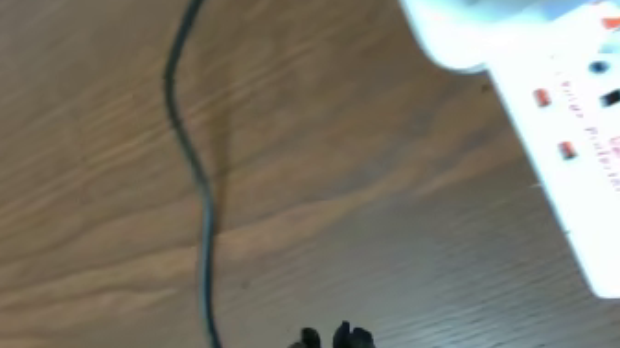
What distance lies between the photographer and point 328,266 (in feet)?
0.96

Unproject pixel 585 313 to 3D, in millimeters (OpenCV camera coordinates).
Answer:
(116, 59, 250)

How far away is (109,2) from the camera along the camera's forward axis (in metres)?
0.34

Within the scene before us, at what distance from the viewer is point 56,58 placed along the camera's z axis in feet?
1.16

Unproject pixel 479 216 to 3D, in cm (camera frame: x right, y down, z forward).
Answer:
(7.5, 1.9, 26.4)

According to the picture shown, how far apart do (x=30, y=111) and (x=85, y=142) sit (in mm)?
47

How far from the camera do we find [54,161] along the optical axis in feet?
1.18

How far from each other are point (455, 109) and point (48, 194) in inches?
9.69

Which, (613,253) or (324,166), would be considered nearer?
(613,253)

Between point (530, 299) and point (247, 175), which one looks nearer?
point (530, 299)

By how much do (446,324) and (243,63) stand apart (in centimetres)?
16.1

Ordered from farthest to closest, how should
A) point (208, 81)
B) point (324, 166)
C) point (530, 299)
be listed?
point (208, 81), point (324, 166), point (530, 299)

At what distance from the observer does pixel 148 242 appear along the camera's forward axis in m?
0.34

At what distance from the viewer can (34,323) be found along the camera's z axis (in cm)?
37.3

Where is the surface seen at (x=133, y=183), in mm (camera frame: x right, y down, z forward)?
(-99, 5, 336)

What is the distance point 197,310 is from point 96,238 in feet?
0.25

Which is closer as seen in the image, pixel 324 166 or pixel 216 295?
pixel 324 166

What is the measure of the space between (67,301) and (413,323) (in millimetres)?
212

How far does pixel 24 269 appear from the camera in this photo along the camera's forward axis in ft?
1.22

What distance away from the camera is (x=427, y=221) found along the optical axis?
0.897ft

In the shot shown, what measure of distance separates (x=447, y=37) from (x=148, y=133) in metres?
0.18

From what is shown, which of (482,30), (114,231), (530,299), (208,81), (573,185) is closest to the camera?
(482,30)

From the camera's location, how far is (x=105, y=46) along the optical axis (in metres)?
0.34
